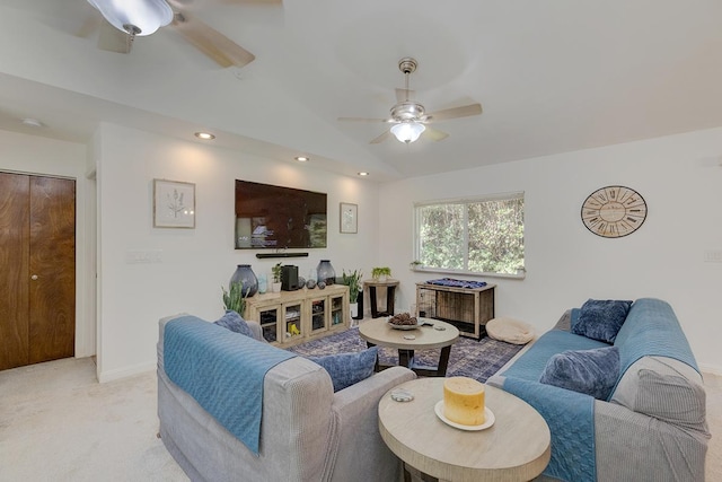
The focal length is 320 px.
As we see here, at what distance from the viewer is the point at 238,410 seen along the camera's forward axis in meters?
1.25

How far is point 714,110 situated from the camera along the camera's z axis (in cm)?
281

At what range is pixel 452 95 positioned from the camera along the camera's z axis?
10.3 ft

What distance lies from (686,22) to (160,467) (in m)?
4.29

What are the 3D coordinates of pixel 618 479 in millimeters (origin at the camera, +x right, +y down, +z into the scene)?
(969, 895, 1203)

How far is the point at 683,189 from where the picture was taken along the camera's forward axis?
10.4ft

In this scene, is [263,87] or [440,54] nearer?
[440,54]

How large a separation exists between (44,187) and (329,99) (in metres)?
3.05

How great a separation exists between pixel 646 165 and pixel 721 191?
0.61m

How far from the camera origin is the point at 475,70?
9.29 feet

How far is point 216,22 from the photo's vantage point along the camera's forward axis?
8.91ft

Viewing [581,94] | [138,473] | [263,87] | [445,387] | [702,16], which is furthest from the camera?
[263,87]

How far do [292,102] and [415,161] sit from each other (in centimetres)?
193

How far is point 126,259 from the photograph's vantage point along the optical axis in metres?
2.96

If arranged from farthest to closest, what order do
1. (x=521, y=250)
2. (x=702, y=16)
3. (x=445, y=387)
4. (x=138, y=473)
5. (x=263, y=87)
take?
(x=521, y=250) → (x=263, y=87) → (x=702, y=16) → (x=138, y=473) → (x=445, y=387)

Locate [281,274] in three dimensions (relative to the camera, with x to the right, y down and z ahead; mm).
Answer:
(-991, 422, 3986)

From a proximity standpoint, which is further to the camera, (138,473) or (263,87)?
(263,87)

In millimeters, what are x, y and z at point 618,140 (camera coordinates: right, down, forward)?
(2746, -1070, 3408)

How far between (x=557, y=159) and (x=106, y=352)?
5.16 metres

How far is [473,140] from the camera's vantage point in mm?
3912

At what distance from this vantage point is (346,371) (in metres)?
1.48

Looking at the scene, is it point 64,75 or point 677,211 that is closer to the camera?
point 64,75

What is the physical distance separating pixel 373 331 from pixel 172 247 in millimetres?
2218
